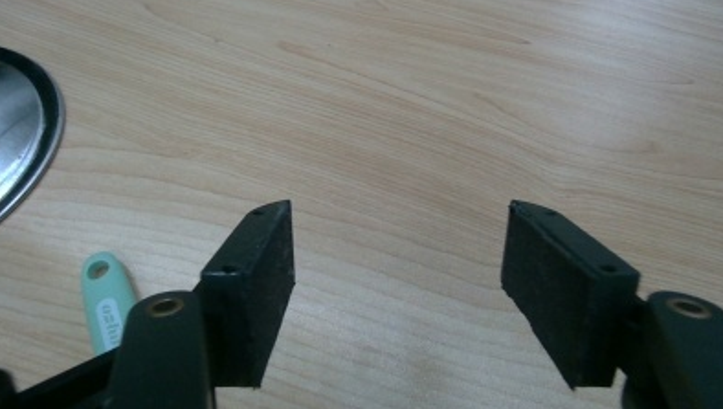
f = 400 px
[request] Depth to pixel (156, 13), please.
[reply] 24.2 centimetres
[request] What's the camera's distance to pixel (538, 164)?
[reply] 19.7 centimetres
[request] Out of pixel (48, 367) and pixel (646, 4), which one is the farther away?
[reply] pixel (646, 4)
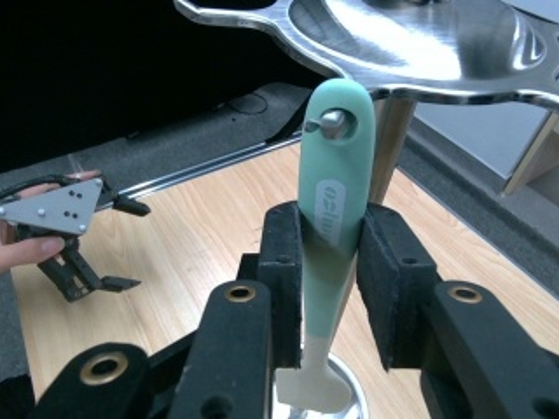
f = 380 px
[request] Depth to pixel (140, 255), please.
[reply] 52.4 centimetres
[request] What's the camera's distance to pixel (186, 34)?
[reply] 146.9 centimetres
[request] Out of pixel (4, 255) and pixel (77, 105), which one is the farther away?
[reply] pixel (77, 105)
